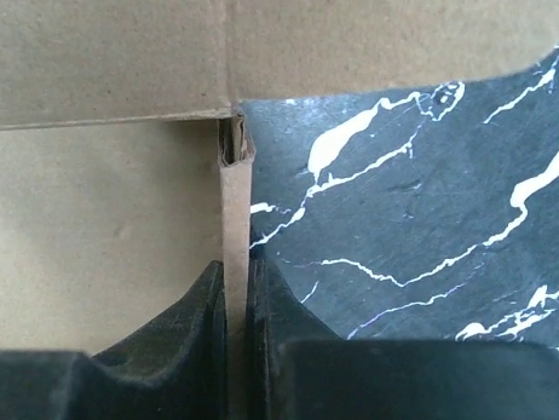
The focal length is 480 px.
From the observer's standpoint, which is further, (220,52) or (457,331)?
(457,331)

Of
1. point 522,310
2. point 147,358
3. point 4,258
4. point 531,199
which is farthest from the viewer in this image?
point 522,310

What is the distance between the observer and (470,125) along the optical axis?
0.493ft

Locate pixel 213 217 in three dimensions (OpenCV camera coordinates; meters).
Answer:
(-0.020, 0.002, 0.143)

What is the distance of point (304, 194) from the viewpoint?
5.91 inches

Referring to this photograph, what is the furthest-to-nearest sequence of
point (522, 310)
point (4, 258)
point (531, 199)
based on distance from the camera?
point (522, 310) > point (531, 199) > point (4, 258)

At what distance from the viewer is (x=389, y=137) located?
147 mm

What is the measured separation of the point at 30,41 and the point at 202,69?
0.028 meters

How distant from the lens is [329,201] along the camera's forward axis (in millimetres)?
153

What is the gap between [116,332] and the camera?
15.5cm

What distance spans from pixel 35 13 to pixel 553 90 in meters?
0.146

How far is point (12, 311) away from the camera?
0.148 m

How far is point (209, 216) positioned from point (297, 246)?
3.2 centimetres

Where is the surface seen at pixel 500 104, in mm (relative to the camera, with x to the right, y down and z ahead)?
(68, -33, 149)

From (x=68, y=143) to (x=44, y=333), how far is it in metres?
0.068

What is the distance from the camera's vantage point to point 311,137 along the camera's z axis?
14.3cm

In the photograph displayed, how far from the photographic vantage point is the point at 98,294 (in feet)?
0.488

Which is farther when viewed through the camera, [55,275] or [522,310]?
[522,310]

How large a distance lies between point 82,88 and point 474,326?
0.164 metres

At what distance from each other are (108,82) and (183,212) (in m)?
0.065

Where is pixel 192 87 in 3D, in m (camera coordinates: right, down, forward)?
(-0.015, -0.021, 0.082)

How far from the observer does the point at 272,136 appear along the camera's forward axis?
0.462 ft

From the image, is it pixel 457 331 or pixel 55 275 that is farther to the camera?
pixel 457 331
